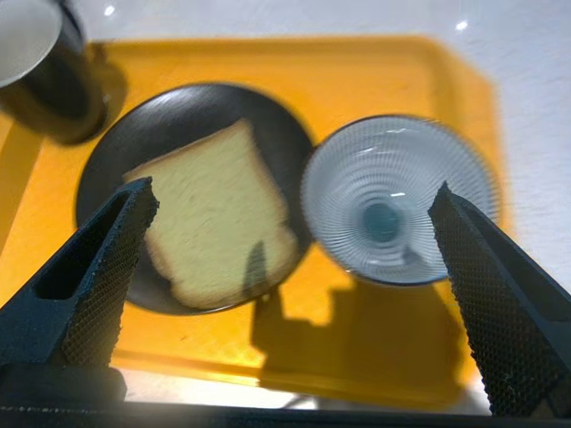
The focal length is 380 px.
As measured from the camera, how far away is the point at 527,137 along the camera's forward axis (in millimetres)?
324

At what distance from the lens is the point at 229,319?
282 millimetres

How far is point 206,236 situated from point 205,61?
0.189m

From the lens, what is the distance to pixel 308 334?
27.6cm

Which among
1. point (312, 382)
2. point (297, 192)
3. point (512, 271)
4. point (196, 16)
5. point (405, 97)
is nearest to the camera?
point (512, 271)

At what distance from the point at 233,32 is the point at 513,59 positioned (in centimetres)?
26.1

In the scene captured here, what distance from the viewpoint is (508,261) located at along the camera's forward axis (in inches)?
3.55

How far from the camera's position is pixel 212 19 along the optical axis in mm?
389

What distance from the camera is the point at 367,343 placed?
0.272m

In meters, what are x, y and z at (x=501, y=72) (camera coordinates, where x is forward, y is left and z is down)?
(0.347, -0.189, -0.125)

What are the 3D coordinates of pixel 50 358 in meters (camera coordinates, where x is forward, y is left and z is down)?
(0.060, 0.040, 0.024)

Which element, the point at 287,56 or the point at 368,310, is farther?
the point at 287,56

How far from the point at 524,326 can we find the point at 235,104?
29.4 cm

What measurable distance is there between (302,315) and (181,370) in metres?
0.096

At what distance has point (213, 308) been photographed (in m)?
0.267

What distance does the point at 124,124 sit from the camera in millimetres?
329

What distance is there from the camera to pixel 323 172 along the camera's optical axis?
10.62 inches

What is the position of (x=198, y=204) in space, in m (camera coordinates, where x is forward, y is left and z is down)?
(0.292, 0.068, -0.007)

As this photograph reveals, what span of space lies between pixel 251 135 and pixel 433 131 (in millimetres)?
140

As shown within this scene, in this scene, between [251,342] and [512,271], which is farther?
[251,342]

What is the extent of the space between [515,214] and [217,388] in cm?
25.9

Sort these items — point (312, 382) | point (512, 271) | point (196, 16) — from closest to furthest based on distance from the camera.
point (512, 271) → point (312, 382) → point (196, 16)
